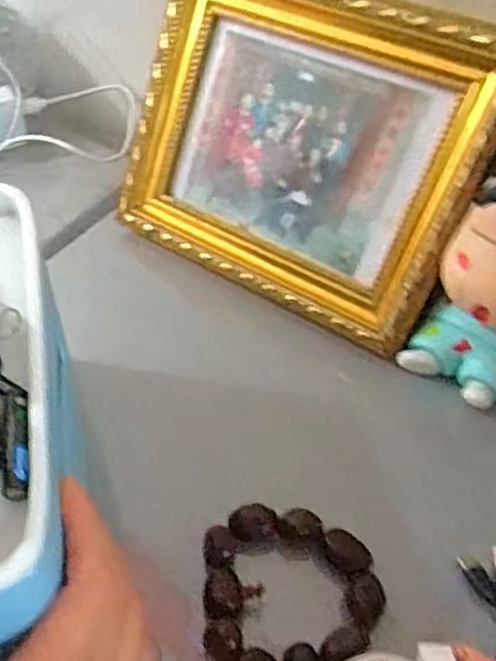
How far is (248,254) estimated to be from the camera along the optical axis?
0.43 m

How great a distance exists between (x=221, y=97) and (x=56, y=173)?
6.32 inches

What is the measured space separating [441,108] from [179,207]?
0.524 ft

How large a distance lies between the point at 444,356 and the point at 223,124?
188 mm

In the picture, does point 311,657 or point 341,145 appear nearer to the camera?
point 311,657

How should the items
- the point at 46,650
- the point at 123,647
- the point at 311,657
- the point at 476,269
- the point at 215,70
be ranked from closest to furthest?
the point at 46,650, the point at 123,647, the point at 311,657, the point at 476,269, the point at 215,70

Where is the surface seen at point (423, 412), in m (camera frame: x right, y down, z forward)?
(0.094, 0.046, 0.376)

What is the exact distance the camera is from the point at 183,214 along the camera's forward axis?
44.6cm

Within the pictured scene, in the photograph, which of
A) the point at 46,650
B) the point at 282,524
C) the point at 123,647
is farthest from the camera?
the point at 282,524

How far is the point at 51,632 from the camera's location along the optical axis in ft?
0.68

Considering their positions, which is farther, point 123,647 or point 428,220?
point 428,220

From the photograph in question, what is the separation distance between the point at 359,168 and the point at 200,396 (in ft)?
0.49

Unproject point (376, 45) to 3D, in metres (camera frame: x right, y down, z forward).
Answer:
(0.061, -0.137, 0.381)

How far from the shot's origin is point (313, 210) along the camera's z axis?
412 mm

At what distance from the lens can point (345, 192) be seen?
0.40 meters

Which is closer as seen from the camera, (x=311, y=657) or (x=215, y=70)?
(x=311, y=657)

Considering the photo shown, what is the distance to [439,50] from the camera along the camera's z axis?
1.196 ft

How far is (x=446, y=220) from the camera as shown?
370 millimetres

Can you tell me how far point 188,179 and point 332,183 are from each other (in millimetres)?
93

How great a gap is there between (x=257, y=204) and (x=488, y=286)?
14.7cm

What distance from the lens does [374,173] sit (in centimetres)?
39.5

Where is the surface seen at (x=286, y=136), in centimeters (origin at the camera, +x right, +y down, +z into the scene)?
(1.9, -10.6, 41.5)

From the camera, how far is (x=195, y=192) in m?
0.44
